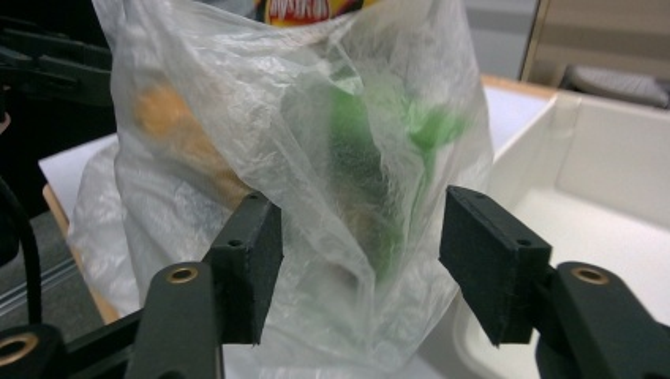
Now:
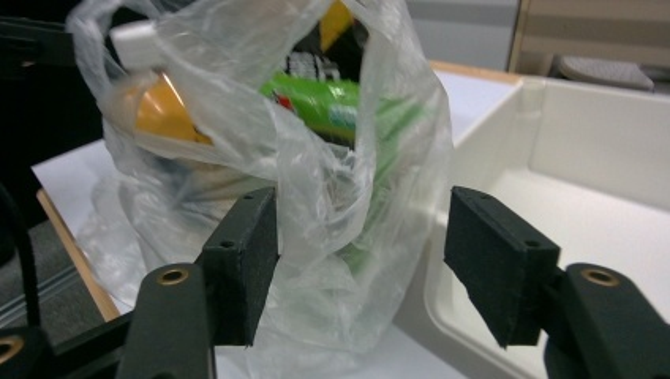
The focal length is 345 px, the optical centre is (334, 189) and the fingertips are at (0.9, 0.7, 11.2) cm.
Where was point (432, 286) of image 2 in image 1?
[462, 318]
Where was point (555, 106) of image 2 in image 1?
[587, 126]
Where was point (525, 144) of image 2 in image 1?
[554, 163]
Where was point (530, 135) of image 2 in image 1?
[560, 154]
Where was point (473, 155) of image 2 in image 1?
[503, 174]
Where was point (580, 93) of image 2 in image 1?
[614, 114]
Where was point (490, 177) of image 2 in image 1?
[517, 196]
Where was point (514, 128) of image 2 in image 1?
[545, 147]
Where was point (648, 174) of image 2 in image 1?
out of view
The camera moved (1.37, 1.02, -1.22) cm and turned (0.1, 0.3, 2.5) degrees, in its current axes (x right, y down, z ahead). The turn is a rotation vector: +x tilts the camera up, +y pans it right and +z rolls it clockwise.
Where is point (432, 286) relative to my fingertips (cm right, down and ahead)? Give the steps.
In image 1: (462, 318)
Lens distortion: small
Corrected for the turn = (462, 318) rotated by (-0.1, -0.3, -2.5) degrees = (466, 313)
Shift in x = 466 - 432 = 34 px
Pixels from centre = 466 - 334 = 132 px
Depth = (focal length * move right - pixels from centre * move ahead) / shift = (345 * 1.37 - 132 * (-1.22)) / 34 = (472.65 - (-161.04)) / 34 = 633.69 / 34 = 18.6 cm
Right of the camera = (x - centre x) * depth / focal length = (432 - 334) * 18.6 / 345 = 5.3 cm
Down from the camera = (y - centre y) * depth / focal length = (286 - 189) * 18.6 / 345 = 5.2 cm
From the fingertips = (right, down, depth) - fingertips = (5.3, 5.2, 18.6) - (0.9, 0.7, 11.2) = (4.4, 4.5, 7.4) cm
Would closing now pinch that exact spot? no
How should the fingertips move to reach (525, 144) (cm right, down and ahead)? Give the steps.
In image 1: (554, 163)
Lens distortion: small
Corrected for the turn = (554, 163) rotated by (-0.1, -0.3, -2.5) degrees = (550, 154)
Shift in x = 550 - 525 = 25 px
Pixels from centre = 550 - 334 = 216 px
Depth = (focal length * move right - pixels from centre * move ahead) / shift = (345 * 1.37 - 216 * (-1.22)) / 25 = (472.65 - (-263.52)) / 25 = 736.17 / 25 = 29.4 cm
Right of the camera: about 16.4 cm
Down from the camera: about -3.9 cm
From the fingertips = (right, down, depth) - fingertips = (16.4, -3.9, 29.4) - (0.9, 0.7, 11.2) = (15.5, -4.6, 18.2) cm
Would closing now pinch that exact spot? no
